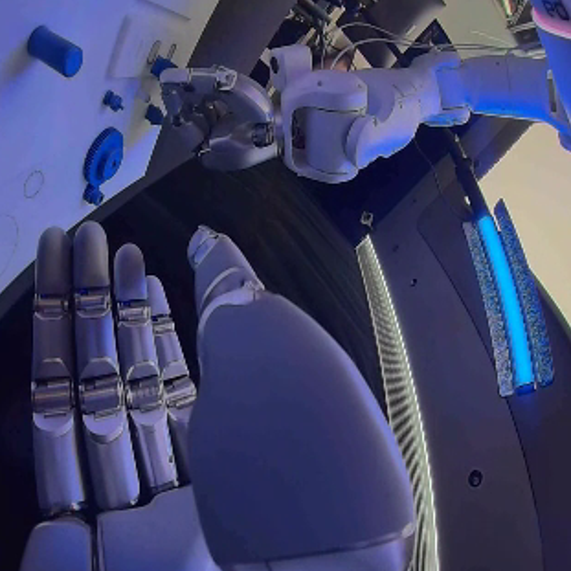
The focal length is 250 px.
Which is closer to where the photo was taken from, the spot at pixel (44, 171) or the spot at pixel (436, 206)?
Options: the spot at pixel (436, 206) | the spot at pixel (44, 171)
the spot at pixel (44, 171)
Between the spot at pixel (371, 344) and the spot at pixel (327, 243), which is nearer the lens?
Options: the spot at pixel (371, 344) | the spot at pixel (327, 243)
the spot at pixel (371, 344)
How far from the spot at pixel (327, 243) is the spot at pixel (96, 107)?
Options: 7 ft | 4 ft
7 ft
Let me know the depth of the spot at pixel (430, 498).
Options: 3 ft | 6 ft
3 ft
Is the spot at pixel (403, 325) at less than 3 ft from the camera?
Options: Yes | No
No
